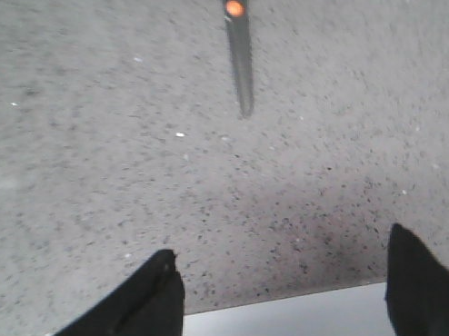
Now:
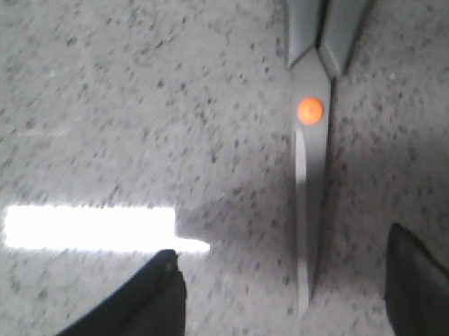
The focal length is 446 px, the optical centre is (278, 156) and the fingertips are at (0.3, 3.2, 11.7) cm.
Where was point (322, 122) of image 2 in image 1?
[243, 16]
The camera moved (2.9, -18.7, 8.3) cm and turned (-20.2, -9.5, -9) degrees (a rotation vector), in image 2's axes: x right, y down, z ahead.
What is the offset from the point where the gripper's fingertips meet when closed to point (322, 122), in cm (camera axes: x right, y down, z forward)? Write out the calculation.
In image 1: (243, 16)
Lens distortion: small
Without the rotation = (243, 16) rotated by (20.2, 9.5, 9) degrees = (360, -187)
Disparity in y = -187 - 122 = -309 px
Pixels from centre = -187 - 156 = -343 px
Depth = (focal length · move down - pixels from centre · move ahead) / disparity = (446 · (-18.7) - (-343) · 8.3) / (-309) = (-8340.2 - (-2846.9)) / (-309) = -5493.3 / (-309) = 17.8 cm
Right of the camera = (x - centre x) · depth / focal length = (322 - 278) · 17.8 / 446 = 1.8 cm
Down from the camera = (y - centre y) · depth / focal length = (122 - 156) · 17.8 / 446 = -1.4 cm
Offset = (right, down, depth) - fingertips = (1.8, -1.4, 17.8) - (0.3, 3.2, 11.7) = (1.5, -4.6, 6.1) cm
Between the fingers? no
